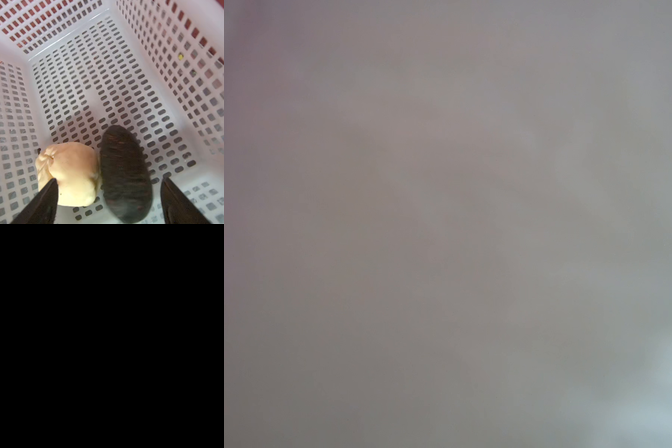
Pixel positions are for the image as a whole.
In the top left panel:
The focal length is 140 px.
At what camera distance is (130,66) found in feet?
0.726

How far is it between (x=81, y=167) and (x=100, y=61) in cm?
15.6

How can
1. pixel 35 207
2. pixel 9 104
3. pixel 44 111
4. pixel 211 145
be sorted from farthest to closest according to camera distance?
pixel 44 111 → pixel 9 104 → pixel 211 145 → pixel 35 207

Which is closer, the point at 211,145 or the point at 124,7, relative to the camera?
the point at 211,145

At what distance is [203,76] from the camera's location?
0.131 metres

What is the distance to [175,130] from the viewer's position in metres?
0.189

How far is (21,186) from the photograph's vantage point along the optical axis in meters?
0.171

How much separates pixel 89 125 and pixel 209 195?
0.157 m

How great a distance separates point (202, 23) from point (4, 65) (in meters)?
0.275

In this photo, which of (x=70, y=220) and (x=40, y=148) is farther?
(x=40, y=148)

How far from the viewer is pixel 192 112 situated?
0.167 m

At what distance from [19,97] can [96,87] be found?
127 mm

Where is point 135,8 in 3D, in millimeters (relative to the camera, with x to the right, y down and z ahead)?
(31, -128, 187)

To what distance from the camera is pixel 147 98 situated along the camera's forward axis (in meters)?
0.206

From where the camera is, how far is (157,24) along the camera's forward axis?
16.1 cm

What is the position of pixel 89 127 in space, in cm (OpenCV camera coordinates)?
(-3.4, 2.1, 21.6)

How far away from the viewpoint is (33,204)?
0.237 ft
